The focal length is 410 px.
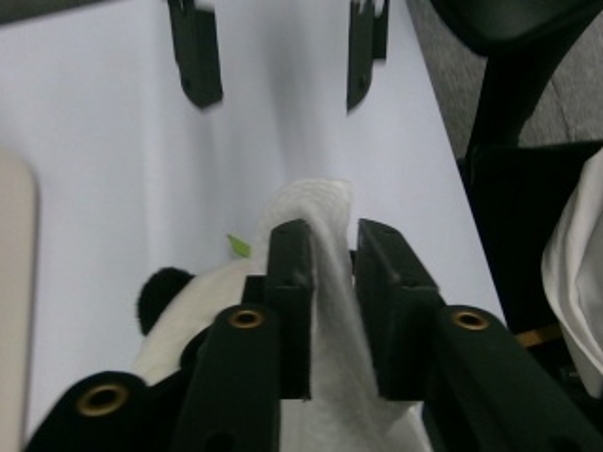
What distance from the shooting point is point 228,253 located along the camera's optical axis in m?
0.288

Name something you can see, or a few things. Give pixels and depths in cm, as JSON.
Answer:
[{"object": "white tissue", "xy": [325, 283], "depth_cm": 11.1}]

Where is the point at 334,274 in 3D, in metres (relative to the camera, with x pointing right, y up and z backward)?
(0.009, -0.013, -0.111)

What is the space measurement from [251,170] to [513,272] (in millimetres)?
252

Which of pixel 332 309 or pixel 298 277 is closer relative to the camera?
pixel 298 277

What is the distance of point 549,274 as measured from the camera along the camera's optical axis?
0.337 meters

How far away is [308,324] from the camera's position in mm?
79

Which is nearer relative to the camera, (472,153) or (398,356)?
(398,356)

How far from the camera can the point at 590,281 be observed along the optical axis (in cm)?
31.6

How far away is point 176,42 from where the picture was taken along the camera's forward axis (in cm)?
16.4

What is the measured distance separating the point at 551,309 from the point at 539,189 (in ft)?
0.383

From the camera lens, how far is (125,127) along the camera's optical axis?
32.0 cm

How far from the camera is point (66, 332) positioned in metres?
0.282

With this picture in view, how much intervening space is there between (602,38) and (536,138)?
33.3 cm

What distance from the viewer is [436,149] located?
0.969ft

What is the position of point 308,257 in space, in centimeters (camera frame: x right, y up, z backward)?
(0.1, -0.7, -9.2)

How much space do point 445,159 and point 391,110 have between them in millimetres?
54

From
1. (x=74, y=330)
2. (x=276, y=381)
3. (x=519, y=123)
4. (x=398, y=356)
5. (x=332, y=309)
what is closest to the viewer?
(x=276, y=381)
